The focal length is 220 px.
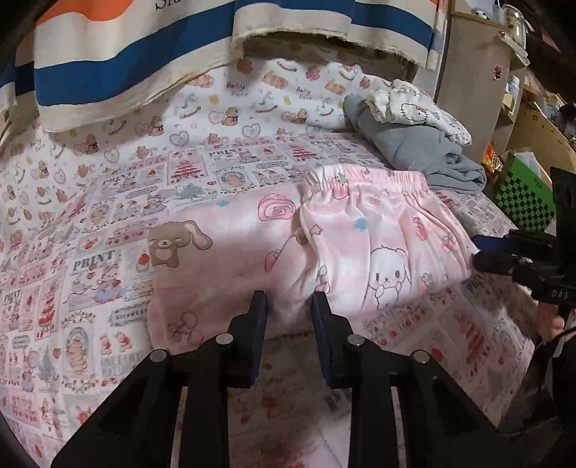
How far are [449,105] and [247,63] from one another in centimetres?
54.7

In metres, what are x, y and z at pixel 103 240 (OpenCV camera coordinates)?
(-0.181, 0.000, 0.163)

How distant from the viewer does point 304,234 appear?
0.13 metres

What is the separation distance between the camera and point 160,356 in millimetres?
61

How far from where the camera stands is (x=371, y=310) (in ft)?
0.41

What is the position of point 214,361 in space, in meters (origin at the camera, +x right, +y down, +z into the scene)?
(-0.024, 0.041, 0.064)

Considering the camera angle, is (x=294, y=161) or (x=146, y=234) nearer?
(x=146, y=234)

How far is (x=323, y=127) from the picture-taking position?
15.90 inches

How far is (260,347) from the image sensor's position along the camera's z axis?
0.08 metres

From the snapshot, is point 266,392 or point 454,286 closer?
point 266,392

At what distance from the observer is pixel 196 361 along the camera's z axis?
6.2 centimetres

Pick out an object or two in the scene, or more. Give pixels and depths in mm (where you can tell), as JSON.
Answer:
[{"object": "grey garment", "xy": [424, 151], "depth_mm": 265}, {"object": "pink cartoon-print pants", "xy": [359, 234], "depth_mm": 132}, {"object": "green checkered box", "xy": [521, 196]}, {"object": "striped cloth", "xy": [108, 65]}, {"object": "patterned bed sheet", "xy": [90, 259]}, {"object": "white cat-print garment", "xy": [413, 104], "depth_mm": 255}]

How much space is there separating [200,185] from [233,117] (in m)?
0.18

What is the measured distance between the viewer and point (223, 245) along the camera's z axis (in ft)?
0.43

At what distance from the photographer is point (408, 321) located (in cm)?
13.8

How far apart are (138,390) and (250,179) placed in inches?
9.27

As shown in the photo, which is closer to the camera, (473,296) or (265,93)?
(473,296)

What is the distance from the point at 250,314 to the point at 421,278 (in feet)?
0.38
